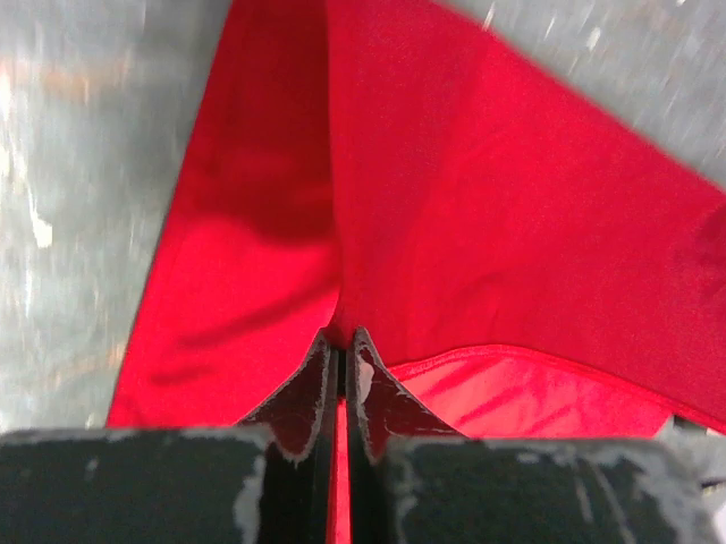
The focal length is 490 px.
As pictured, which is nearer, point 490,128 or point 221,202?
point 221,202

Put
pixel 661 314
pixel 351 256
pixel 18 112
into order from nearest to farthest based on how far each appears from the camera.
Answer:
pixel 18 112
pixel 351 256
pixel 661 314

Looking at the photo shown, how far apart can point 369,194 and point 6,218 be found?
0.420ft

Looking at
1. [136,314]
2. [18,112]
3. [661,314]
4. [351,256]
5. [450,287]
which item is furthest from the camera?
[661,314]

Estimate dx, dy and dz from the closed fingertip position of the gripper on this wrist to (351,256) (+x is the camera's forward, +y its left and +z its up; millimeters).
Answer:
(60, -1, 26)

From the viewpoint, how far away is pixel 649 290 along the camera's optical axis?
31.7cm

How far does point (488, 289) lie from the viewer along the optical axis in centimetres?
26.3

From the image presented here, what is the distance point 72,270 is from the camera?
0.166m

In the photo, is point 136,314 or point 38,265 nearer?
point 38,265

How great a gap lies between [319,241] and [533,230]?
0.123 metres

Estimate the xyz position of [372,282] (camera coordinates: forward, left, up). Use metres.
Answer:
(0.223, -0.004, -0.005)

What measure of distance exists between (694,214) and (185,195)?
30.2 cm

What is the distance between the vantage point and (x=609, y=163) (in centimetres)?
25.8

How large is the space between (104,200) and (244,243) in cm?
5.1

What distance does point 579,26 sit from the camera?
212 millimetres

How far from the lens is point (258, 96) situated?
0.167m

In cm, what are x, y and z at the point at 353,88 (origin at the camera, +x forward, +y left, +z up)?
(18.2, 0.4, 6.8)

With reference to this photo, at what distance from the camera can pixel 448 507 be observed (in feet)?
0.100

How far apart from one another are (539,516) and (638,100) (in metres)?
0.272

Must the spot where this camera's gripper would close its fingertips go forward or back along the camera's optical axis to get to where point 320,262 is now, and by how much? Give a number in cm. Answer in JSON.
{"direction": "forward", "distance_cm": 5.6}

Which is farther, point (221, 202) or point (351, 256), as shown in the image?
point (351, 256)

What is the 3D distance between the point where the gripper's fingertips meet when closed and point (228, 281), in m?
0.067

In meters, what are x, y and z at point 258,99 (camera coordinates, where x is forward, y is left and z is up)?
(0.167, 0.036, 0.059)

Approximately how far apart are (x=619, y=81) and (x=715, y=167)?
118 millimetres

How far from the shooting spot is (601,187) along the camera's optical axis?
0.864 ft

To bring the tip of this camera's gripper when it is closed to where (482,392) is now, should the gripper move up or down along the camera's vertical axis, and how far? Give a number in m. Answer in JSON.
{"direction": "down", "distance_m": 0.055}

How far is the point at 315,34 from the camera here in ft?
0.547
